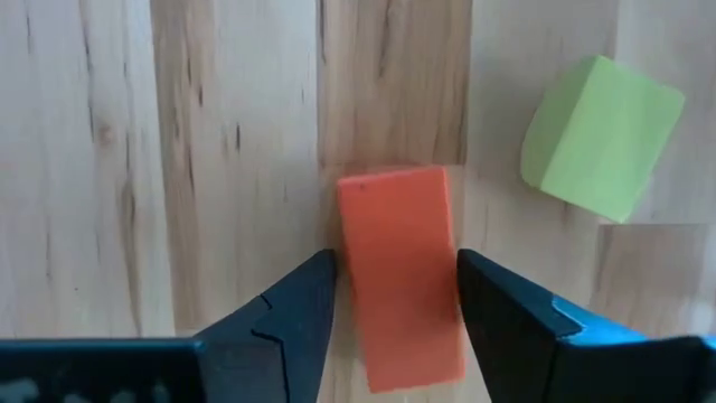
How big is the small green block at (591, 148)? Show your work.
True size ≈ 3.6 cm
Edges: (567, 201), (628, 70)
Size in the image = sqrt((628 - 567)^2 + (201 - 70)^2) = 145 px
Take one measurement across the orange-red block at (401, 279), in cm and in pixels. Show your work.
True size ≈ 2.9 cm
Edges: (352, 286), (456, 273)
Size in the image = sqrt((456 - 352)^2 + (286 - 273)^2) = 105 px
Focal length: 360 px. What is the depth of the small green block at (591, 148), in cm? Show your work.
Distance = focal length * true size / size in the image = 360 * 3.6 / 145 = 8.9 cm
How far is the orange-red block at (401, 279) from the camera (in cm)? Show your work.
Distance = focal length * true size / size in the image = 360 * 2.9 / 105 = 9.9 cm
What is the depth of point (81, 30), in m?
0.090
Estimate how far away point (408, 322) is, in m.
0.102
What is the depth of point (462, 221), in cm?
10.6
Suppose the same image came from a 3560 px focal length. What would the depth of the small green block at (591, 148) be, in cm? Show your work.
Distance = focal length * true size / size in the image = 3560 * 3.6 / 145 = 88.4 cm
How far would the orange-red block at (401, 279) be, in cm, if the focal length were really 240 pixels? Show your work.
Distance = focal length * true size / size in the image = 240 * 2.9 / 105 = 6.6 cm
